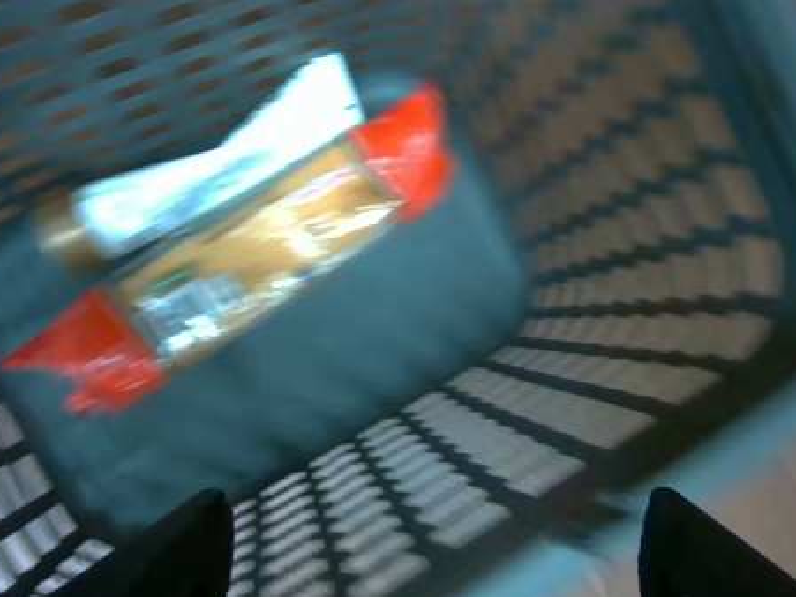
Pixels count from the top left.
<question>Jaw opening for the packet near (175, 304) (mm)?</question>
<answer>66 millimetres</answer>
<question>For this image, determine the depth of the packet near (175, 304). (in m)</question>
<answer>0.350 metres</answer>
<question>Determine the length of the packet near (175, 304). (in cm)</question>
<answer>27.5 centimetres</answer>
